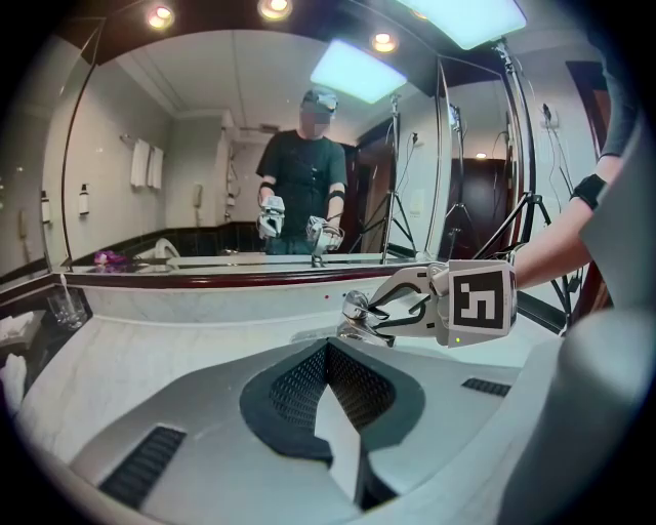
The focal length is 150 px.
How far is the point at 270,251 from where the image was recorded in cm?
92.3

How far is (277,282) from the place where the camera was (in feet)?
1.118

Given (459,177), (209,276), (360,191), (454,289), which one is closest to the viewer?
(454,289)

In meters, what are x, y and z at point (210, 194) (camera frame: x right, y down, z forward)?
(-1.185, -0.682, 1.304)

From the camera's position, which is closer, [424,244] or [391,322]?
[391,322]

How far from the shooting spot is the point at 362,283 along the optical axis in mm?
434

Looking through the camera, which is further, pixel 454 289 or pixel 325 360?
pixel 454 289

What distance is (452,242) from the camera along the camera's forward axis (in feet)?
2.413

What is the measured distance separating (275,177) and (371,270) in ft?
2.410

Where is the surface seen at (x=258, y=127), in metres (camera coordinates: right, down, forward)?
(-0.828, -1.646, 1.472)

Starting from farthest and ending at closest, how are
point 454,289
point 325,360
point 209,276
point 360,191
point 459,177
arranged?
point 360,191, point 459,177, point 209,276, point 454,289, point 325,360

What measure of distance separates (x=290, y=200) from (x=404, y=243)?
80.5 cm

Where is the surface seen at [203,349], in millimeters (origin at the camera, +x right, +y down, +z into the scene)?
(-253, 184, 244)

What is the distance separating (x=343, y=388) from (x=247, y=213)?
2.339 metres

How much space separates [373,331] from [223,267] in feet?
2.247

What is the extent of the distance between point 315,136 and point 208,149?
1.272 meters

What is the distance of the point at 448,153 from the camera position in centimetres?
66.0

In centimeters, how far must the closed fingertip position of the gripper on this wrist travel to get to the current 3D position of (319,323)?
29.1

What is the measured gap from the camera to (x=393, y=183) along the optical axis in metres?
0.725

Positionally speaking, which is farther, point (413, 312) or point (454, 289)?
point (413, 312)

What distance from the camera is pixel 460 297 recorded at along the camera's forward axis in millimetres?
122

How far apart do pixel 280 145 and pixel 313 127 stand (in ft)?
0.694

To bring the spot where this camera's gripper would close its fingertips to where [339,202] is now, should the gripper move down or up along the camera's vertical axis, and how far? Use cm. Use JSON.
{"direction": "up", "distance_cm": 36.9}

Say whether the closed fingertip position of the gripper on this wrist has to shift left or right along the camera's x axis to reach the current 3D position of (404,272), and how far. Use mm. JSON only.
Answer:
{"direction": "right", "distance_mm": 108}

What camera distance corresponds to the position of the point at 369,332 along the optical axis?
0.260 meters

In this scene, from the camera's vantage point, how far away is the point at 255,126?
56.45 inches

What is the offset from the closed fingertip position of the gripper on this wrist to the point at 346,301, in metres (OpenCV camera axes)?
(0.036, 0.034, 0.205)
